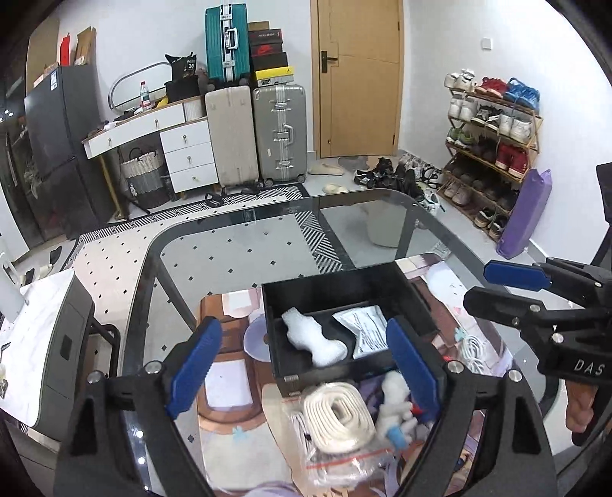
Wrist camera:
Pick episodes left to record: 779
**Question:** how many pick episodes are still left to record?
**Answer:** 779 episodes

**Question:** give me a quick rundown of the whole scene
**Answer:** A gripper with blue pads is over a glass-topped table that has a black bin, a coil of pale cord and some plastic-wrapped bits on it. Behind it is a room with a door, a loaded shoe rack, upright suitcases and a white desk with drawers. Another arm with a blue pad, marked DAS, comes in from the right with a hand beside it.

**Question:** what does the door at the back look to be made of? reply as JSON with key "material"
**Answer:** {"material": "wood"}

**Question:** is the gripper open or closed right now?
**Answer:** It's open, with a wide gap between the blue-padded fingers.

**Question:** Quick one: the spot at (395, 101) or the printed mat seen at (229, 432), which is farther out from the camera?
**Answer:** The spot at (395, 101).

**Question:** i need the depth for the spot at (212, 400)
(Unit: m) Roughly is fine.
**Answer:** 0.2 m.

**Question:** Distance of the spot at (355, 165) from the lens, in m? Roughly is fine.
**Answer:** 1.9 m.

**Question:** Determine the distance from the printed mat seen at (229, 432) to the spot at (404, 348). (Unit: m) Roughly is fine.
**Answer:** 0.2 m.

